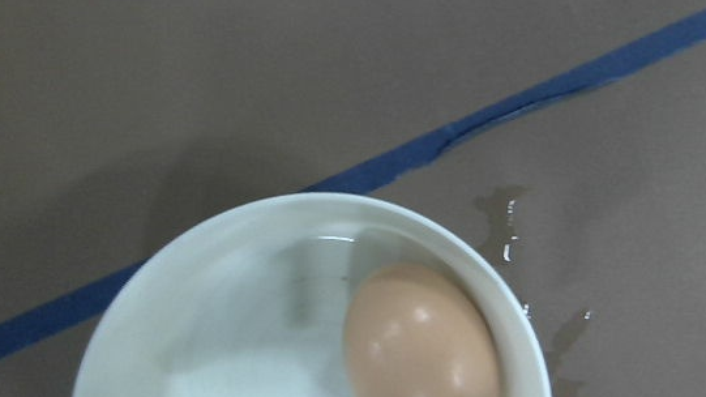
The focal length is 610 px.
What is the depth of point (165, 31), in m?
0.197
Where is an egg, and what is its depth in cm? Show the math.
Pixel: (420, 355)
Opposite edges: (353, 388), (492, 342)
Size in pixels = √((492 − 353)² + (388 − 342)²) = 146 px
Physical size ≈ 4.2 cm
Distance from the camera = focal length × physical size / size in pixels = 610 × 4.2 / 146 = 17.5 cm
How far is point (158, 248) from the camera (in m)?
0.197
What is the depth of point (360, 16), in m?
0.204
